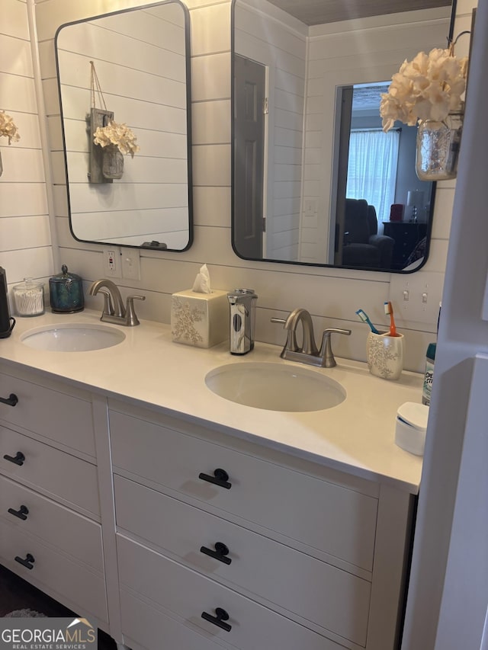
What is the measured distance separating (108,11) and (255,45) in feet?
1.94

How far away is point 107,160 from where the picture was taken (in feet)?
5.90

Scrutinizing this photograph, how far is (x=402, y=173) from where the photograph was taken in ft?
4.07

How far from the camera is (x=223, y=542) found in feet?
3.78

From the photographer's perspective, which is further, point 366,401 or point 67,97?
point 67,97

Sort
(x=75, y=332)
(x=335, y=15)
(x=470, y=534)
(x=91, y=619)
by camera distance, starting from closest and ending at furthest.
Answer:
1. (x=470, y=534)
2. (x=335, y=15)
3. (x=91, y=619)
4. (x=75, y=332)

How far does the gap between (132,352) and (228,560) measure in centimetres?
65

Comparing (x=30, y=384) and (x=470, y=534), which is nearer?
(x=470, y=534)

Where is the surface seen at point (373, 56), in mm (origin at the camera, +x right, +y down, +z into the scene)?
(316, -658, 1239)

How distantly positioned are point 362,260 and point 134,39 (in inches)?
40.9

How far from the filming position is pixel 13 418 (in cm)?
154

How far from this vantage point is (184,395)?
1207 millimetres

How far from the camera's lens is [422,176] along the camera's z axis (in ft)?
3.34

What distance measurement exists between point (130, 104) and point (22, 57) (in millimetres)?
500

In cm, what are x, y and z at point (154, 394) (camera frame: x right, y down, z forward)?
(-21, 17, 121)

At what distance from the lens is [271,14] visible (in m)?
1.37

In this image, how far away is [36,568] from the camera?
1633mm

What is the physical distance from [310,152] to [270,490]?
887mm

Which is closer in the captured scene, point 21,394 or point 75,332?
point 21,394

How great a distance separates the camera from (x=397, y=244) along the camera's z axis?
1.30m

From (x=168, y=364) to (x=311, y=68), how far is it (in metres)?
0.88

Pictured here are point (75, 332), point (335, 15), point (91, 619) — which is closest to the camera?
point (335, 15)

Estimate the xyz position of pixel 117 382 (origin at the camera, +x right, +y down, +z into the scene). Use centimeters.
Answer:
(-32, 15, 128)
